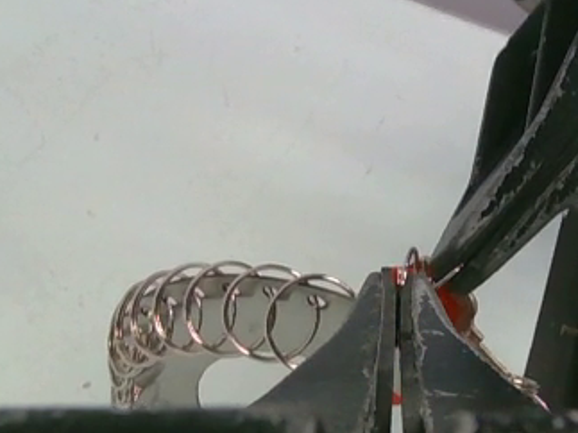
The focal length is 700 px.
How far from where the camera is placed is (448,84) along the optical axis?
0.667 m

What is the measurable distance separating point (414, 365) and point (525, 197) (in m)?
0.076

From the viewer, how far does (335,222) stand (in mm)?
535

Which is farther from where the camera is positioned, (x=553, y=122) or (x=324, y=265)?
(x=324, y=265)

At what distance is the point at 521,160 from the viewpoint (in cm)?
15.7

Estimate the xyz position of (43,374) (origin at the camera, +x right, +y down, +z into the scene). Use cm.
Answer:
(-14.2, 9.3, 44.0)

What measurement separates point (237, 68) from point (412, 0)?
9.34 inches

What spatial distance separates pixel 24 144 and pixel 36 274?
124 mm

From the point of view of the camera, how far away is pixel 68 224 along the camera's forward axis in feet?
1.684

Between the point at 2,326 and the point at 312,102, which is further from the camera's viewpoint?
the point at 312,102

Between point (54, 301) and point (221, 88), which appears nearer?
point (54, 301)

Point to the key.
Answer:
[446,303]

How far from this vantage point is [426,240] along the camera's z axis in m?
0.531

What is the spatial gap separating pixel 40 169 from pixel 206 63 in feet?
0.588

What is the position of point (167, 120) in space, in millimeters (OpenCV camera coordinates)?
(-97, -78, 592)

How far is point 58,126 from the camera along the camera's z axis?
0.576m

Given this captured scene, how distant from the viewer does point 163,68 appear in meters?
0.636

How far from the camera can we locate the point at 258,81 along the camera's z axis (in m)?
0.638
